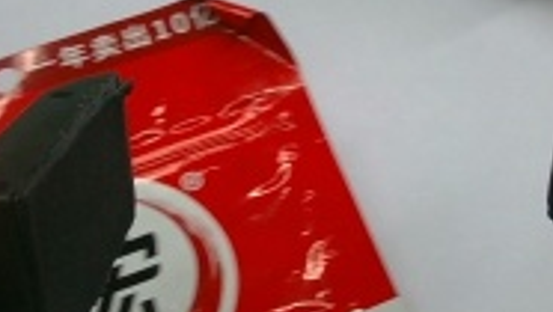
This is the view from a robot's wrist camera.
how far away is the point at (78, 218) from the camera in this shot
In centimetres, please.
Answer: 8.8 centimetres
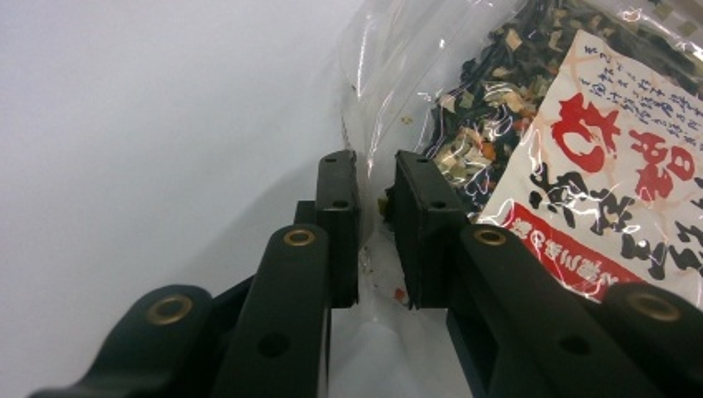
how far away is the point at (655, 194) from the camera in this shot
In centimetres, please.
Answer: 10.1 centimetres
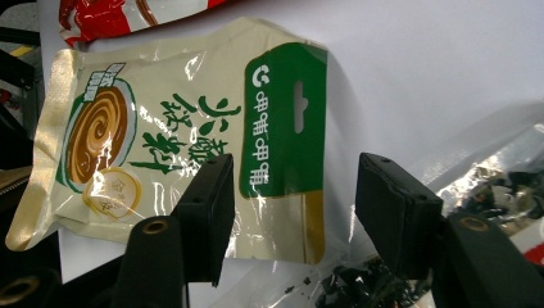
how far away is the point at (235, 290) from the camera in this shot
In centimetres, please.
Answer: 13.4 centimetres
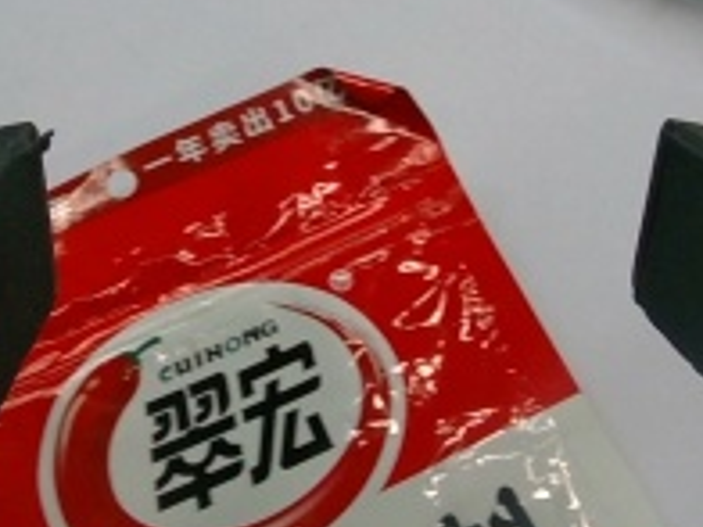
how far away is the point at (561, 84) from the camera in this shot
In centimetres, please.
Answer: 25.6 centimetres
